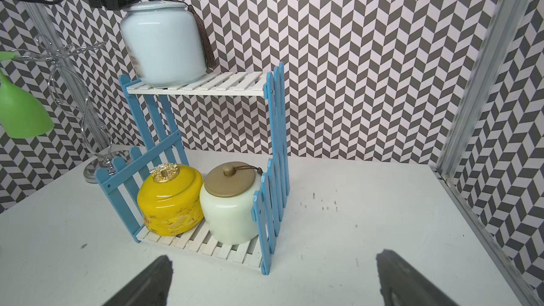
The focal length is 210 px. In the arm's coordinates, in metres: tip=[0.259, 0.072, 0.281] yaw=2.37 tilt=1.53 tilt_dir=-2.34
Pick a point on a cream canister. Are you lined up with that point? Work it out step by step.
Cream canister: at (229, 214)
Where the gripper would land if it went straight down: below the picture
Offset right in the picture ≈ -0.071 m
Offset up in the picture ≈ 0.199 m
Picture right, in the arm's axes = (cos(yaw), sin(yaw)) = (cos(2.37), sin(2.37)) = (-0.717, 0.697)
Picture up, in the arm's axes = (-sin(yaw), cos(yaw)) = (-0.697, -0.717)
Move = offset right × picture right + offset up × picture up = -0.071 × (-0.717, 0.697) + 0.199 × (-0.697, -0.717) = (-0.088, -0.192) m
Target = tip + move = (0.259, 0.072) + (-0.088, -0.192) = (0.171, -0.120) m
Distance to move = √((-0.088)² + (-0.192)²) = 0.211 m
Lined up (within 0.02 m)? 0.211 ≥ 0.02, so no
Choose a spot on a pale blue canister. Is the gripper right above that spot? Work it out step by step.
Pale blue canister: at (163, 43)
Where the gripper would land if it went straight down: below the picture
Offset right in the picture ≈ -0.152 m
Offset up in the picture ≈ 0.291 m
Picture right, in the arm's axes = (cos(yaw), sin(yaw)) = (cos(2.37), sin(2.37)) = (-0.717, 0.697)
Picture up, in the arm's axes = (-sin(yaw), cos(yaw)) = (-0.697, -0.717)
Move = offset right × picture right + offset up × picture up = -0.152 × (-0.717, 0.697) + 0.291 × (-0.697, -0.717) = (-0.094, -0.315) m
Target = tip + move = (0.259, 0.072) + (-0.094, -0.315) = (0.165, -0.243) m
Distance to move = √((-0.094)² + (-0.315)²) = 0.329 m
Lined up (within 0.02 m)? 0.329 ≥ 0.02, so no
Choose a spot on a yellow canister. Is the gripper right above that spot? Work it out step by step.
Yellow canister: at (171, 201)
Where the gripper would land if it went straight down: below the picture
Offset right in the picture ≈ -0.183 m
Offset up in the picture ≈ 0.228 m
Picture right, in the arm's axes = (cos(yaw), sin(yaw)) = (cos(2.37), sin(2.37)) = (-0.717, 0.697)
Picture up, in the arm's axes = (-sin(yaw), cos(yaw)) = (-0.697, -0.717)
Move = offset right × picture right + offset up × picture up = -0.183 × (-0.717, 0.697) + 0.228 × (-0.697, -0.717) = (-0.028, -0.291) m
Target = tip + move = (0.259, 0.072) + (-0.028, -0.291) = (0.231, -0.219) m
Distance to move = √((-0.028)² + (-0.291)²) = 0.292 m
Lined up (within 0.02 m)? 0.292 ≥ 0.02, so no
